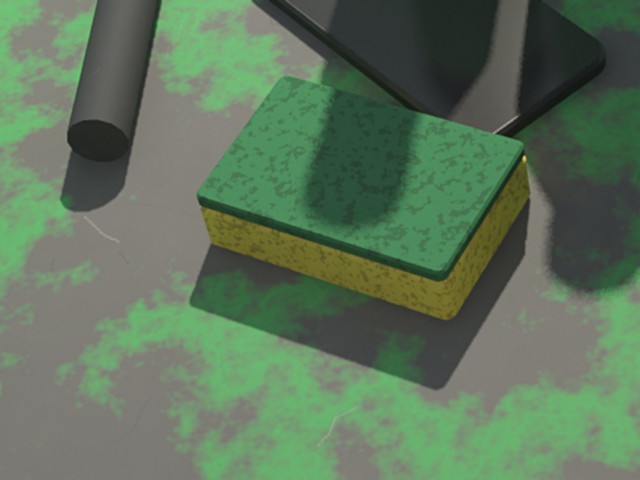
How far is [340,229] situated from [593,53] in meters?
0.137

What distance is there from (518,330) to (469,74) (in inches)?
4.89

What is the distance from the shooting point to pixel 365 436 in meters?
0.806

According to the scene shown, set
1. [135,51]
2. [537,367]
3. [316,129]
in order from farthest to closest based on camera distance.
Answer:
[135,51], [316,129], [537,367]

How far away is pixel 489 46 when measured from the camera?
91.0 centimetres

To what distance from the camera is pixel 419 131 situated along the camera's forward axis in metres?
0.858

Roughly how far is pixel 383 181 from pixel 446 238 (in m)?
0.038

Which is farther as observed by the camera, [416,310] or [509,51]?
[509,51]

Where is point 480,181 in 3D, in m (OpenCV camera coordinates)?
(0.058, -0.021, 0.837)

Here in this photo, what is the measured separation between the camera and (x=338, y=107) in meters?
0.873

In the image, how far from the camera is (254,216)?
84.5cm

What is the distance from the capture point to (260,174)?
85.7 cm

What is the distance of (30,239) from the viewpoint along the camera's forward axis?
0.895 metres

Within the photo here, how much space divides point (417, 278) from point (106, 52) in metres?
0.178

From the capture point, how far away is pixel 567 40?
2.969 feet

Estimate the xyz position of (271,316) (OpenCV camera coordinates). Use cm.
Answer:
(-1.8, 2.8, 84.9)

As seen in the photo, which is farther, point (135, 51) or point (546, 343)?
point (135, 51)
